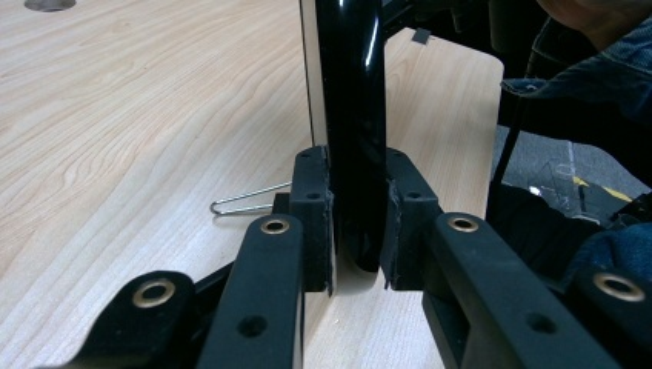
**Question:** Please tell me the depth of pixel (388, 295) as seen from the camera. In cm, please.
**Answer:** Maybe 20.3 cm.

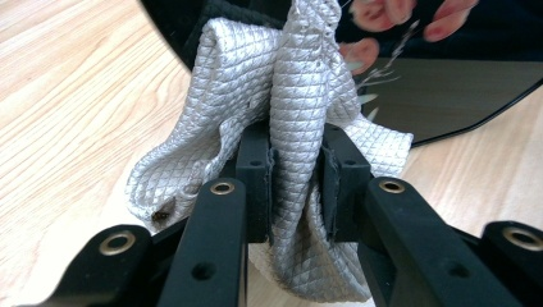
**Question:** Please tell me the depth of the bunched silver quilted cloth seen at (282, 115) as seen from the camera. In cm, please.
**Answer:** Maybe 8.9 cm.

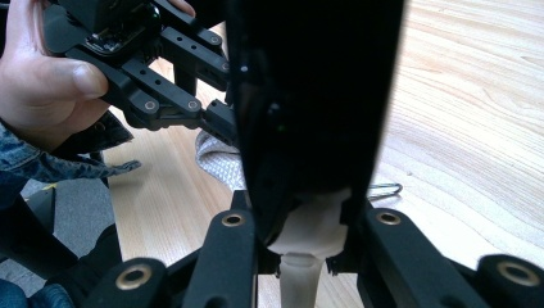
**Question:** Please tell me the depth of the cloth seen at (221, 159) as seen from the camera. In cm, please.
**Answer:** Maybe 17.4 cm.

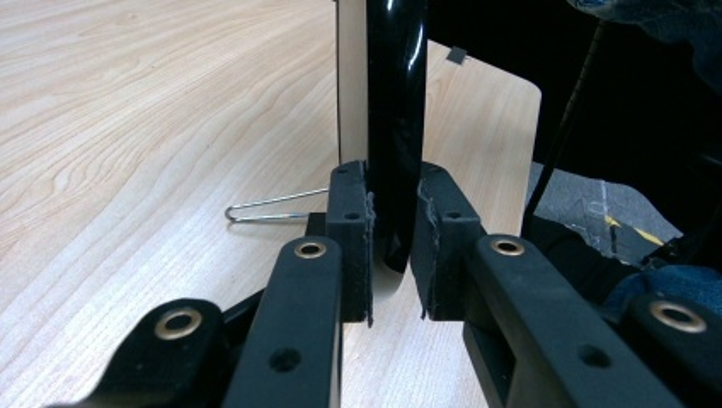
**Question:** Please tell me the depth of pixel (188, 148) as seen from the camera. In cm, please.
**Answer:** Maybe 26.3 cm.

